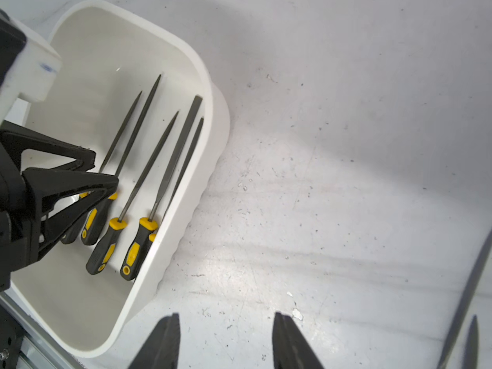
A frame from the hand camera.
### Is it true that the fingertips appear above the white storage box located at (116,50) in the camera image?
no

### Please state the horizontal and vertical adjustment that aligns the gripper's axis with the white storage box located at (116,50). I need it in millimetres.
left 108; up 79

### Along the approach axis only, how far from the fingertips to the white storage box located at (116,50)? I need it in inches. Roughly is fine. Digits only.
8

